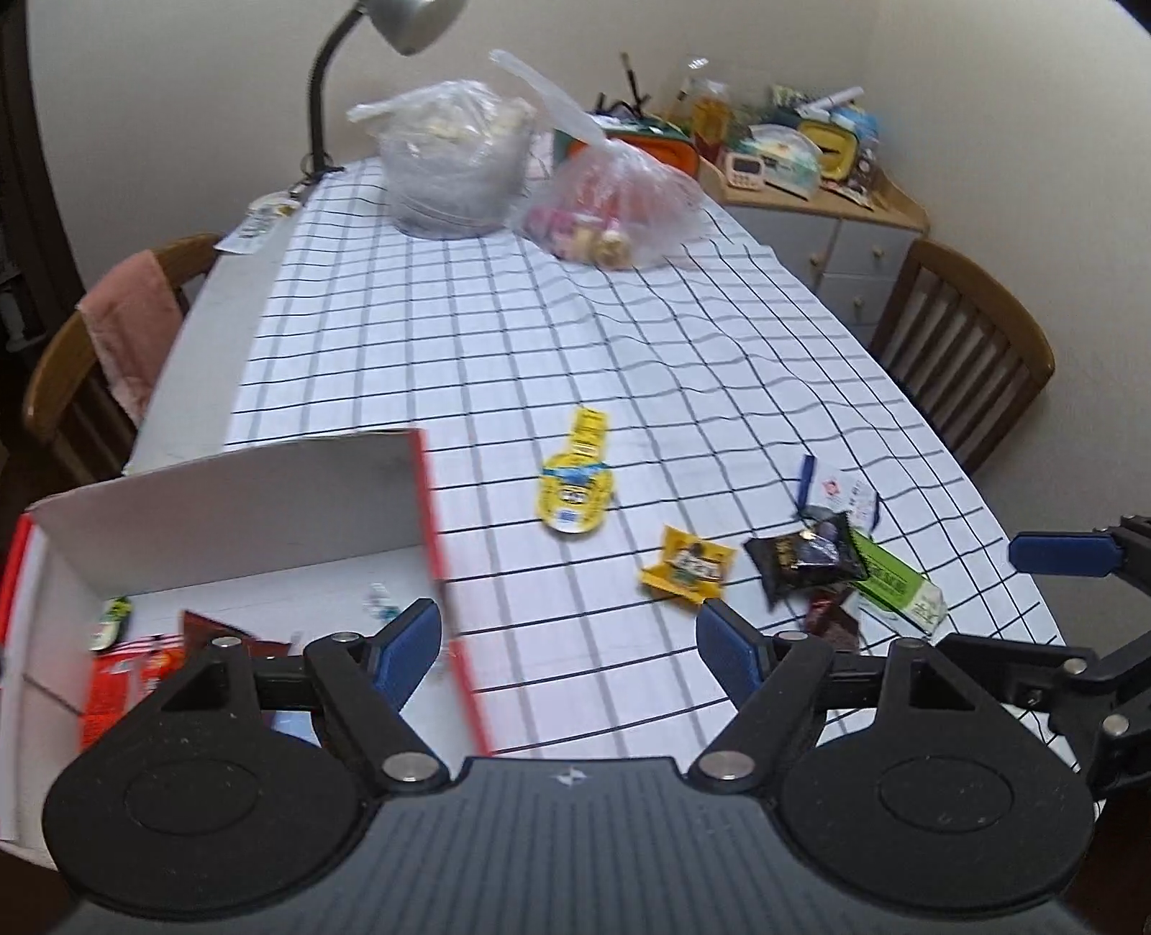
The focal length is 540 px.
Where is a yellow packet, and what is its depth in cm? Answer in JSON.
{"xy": [693, 566], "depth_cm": 32.8}
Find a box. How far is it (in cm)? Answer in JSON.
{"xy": [270, 540], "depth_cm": 29.5}
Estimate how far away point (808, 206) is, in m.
0.833
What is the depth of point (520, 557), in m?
0.348
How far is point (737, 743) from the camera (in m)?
0.064
